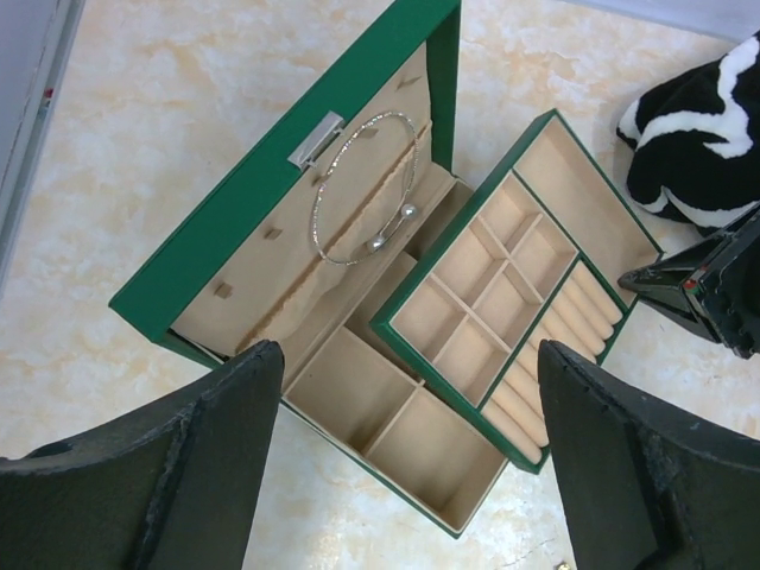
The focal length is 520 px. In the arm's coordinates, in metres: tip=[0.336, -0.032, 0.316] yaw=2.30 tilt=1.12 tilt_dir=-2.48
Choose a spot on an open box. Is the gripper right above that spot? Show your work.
Open box: at (242, 202)
Where the gripper would land: (360, 388)
Offset right in the picture: about -0.064 m
Offset up in the picture: about 0.074 m
Picture right, in the arm's axes = (cos(yaw), sin(yaw)) = (cos(2.30), sin(2.30)) = (-0.666, 0.746)
Picture up, in the arm's axes = (-sin(yaw), cos(yaw)) = (-0.746, -0.666)
Move = offset right * picture right + offset up * picture up = -0.064 * (-0.666, 0.746) + 0.074 * (-0.746, -0.666) = (-0.013, -0.097) m
Target = tip + move = (0.336, -0.032) + (-0.013, -0.097) = (0.323, -0.129) m
Length of the move = sqrt((-0.013)^2 + (-0.097)^2) = 0.098 m
Lined up (within 0.02 m)? 0.098 >= 0.02, so no
